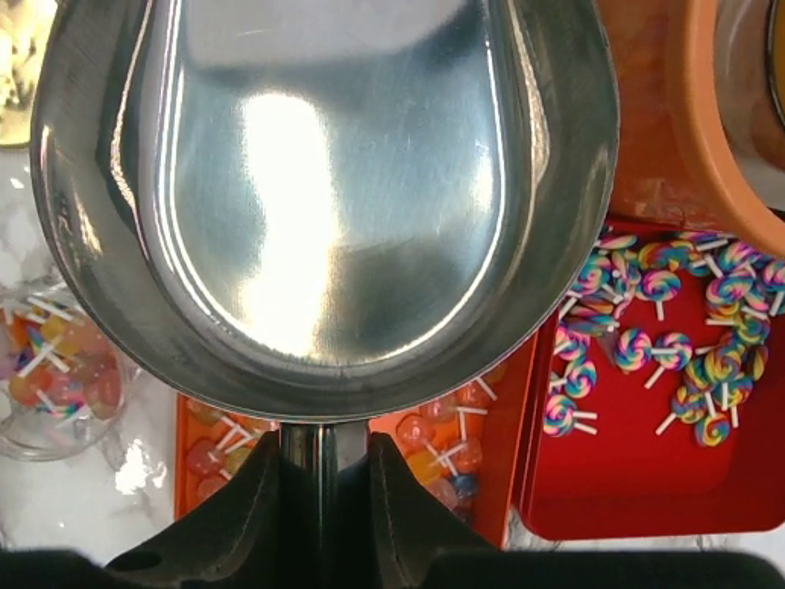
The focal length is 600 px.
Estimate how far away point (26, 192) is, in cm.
31.0
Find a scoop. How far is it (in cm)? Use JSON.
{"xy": [296, 272], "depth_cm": 12.1}
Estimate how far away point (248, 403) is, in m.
0.111
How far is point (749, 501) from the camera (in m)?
0.396
